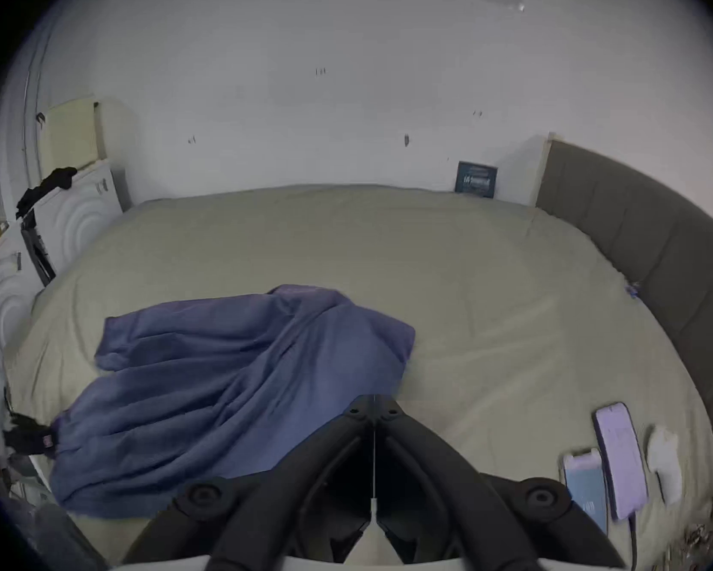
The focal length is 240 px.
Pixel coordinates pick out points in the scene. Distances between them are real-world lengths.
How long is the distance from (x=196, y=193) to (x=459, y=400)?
1.346 metres

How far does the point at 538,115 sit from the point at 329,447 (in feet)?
3.984

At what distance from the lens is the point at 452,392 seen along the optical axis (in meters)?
0.244

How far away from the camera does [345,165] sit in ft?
2.988

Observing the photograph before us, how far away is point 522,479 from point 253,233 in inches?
25.95

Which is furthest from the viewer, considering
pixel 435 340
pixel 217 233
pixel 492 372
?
pixel 217 233

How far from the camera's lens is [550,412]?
20.2 cm

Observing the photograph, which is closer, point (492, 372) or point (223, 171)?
point (492, 372)

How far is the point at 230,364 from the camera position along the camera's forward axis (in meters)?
0.258

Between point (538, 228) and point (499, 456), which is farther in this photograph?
point (538, 228)

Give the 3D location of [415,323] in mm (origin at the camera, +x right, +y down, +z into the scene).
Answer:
(81, 53, 325)

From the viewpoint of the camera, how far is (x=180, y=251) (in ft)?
1.645

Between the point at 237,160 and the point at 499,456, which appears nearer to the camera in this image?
the point at 499,456

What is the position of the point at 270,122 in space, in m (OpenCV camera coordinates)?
(-0.362, -0.656, 0.814)

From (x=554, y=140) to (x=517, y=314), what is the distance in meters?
0.863

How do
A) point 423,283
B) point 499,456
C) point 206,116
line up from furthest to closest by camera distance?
point 206,116 > point 423,283 > point 499,456

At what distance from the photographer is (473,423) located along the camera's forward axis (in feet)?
0.699

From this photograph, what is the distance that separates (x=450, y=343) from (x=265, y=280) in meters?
0.311

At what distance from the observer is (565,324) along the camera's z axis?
29.4 centimetres

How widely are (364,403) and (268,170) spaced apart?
1.075 m

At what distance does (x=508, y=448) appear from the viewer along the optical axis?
0.184m

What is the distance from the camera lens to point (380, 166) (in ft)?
2.956

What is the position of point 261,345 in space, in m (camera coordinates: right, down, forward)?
(-0.116, 0.071, 0.276)
